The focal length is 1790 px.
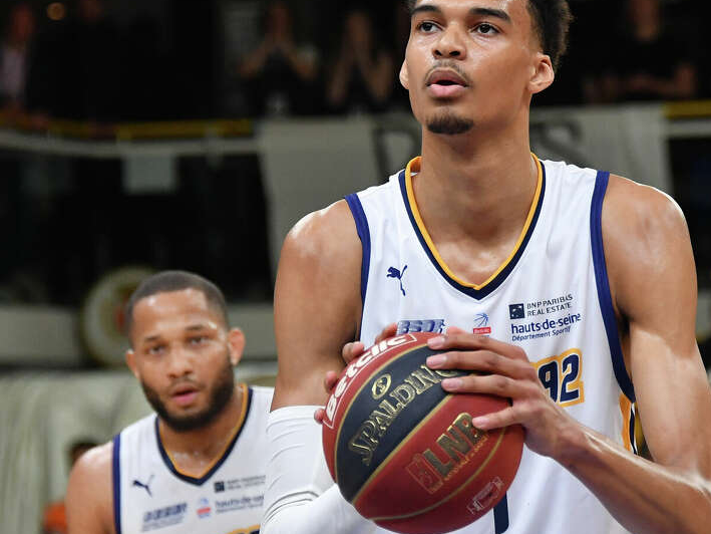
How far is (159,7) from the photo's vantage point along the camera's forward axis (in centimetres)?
1947

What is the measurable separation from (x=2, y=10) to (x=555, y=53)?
1669 cm

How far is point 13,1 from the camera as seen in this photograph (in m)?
20.0

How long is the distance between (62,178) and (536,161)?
475 inches

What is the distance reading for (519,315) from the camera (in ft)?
12.7

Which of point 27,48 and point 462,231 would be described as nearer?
point 462,231

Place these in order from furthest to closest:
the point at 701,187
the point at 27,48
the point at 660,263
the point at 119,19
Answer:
the point at 119,19 > the point at 27,48 > the point at 701,187 > the point at 660,263

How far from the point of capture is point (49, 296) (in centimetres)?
1594

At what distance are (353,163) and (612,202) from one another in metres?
10.6

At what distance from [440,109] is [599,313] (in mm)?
553

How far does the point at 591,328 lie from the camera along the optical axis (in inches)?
151

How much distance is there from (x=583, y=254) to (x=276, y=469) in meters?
0.81

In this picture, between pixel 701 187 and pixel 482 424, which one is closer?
pixel 482 424

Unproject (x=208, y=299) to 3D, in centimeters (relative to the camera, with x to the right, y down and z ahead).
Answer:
(-47, 11, 580)

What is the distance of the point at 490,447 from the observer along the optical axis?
3226 mm

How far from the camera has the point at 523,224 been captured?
156 inches

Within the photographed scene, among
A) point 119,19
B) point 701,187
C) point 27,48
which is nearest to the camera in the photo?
point 701,187

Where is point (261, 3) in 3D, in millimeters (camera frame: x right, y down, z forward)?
(-986, -2757, 18864)

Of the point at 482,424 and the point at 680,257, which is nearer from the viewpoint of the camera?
the point at 482,424

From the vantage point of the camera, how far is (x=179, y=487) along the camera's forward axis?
5777 millimetres

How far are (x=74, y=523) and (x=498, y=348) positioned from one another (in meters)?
2.94

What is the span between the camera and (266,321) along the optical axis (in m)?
15.2

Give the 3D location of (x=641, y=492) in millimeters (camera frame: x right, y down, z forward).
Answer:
(527, 415, 3290)
